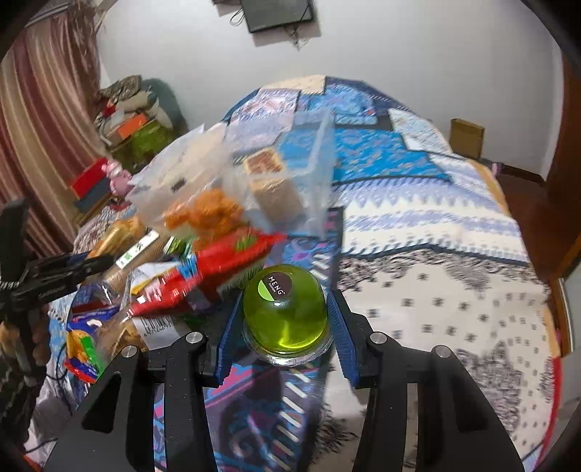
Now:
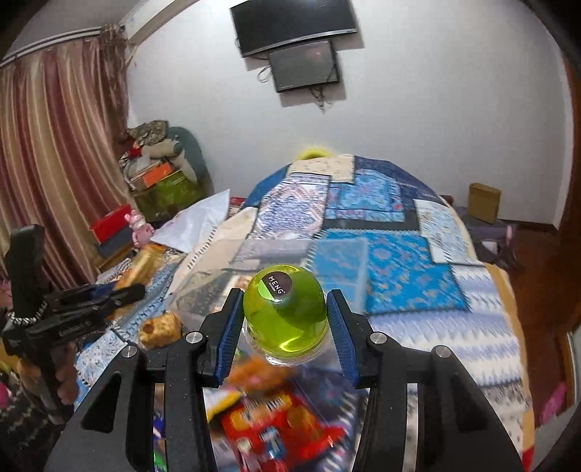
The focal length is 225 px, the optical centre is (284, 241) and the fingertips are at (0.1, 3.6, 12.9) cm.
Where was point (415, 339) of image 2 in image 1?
[394, 201]
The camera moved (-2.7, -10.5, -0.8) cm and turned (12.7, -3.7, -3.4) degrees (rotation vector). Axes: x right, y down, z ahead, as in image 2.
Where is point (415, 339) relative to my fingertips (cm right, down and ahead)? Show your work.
Same point in image 1: (394, 201)
Lens distortion: too large to triangulate
Depth by eye ≈ 21.7 cm
Right of the camera ≈ 15.7 cm
Down from the camera ≈ 11.8 cm
From the fingertips = (right, down, depth) - fingertips = (15.7, 11.8, 21.7) - (0.1, 3.6, 12.9) = (15.6, 8.2, 8.8) cm
If I closed now, would that point be between the fingertips? no
